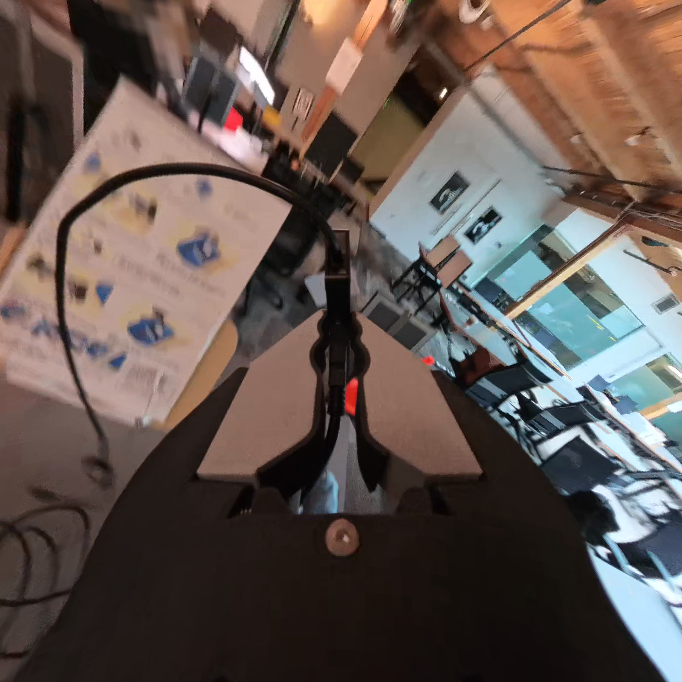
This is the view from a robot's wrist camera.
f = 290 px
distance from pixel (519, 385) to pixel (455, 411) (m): 2.935
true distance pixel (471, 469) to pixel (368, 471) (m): 0.025
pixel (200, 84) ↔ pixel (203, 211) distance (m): 1.685
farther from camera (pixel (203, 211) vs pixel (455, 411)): pixel (203, 211)
